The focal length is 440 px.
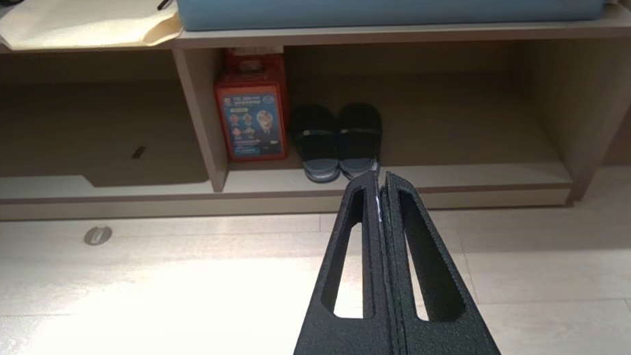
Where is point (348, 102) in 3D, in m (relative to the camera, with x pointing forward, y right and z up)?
(1.227, 0.093, 0.207)

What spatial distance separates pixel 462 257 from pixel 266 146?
0.496 meters

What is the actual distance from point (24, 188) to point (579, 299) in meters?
1.217

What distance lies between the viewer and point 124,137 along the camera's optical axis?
3.805 ft

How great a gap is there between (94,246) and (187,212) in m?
0.210

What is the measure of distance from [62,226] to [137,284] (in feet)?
0.898

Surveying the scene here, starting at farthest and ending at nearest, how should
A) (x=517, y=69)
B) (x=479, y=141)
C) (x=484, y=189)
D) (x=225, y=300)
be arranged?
(x=517, y=69)
(x=479, y=141)
(x=484, y=189)
(x=225, y=300)

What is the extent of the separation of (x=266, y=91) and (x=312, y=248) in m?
0.345

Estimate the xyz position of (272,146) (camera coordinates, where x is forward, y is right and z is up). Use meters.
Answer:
(1.026, -0.096, 0.071)

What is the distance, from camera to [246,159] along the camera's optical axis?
1.049 meters

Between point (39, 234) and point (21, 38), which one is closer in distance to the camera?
point (21, 38)

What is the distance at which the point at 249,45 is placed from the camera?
0.761 metres

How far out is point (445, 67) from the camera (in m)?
1.312

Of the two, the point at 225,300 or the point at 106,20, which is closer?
the point at 106,20

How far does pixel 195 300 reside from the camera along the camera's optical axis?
34.23 inches

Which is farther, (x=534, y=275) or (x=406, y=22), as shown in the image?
(x=534, y=275)

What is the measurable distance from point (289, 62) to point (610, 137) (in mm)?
848

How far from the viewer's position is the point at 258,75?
970 mm

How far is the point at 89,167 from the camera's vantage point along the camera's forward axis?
1077 millimetres

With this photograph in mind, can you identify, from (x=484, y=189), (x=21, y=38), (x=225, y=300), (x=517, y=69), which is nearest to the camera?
(x=21, y=38)

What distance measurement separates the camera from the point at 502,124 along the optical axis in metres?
1.117

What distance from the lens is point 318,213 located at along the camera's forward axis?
102.0cm

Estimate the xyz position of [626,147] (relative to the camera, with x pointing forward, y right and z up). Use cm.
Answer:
(112.7, 82.8, 8.0)
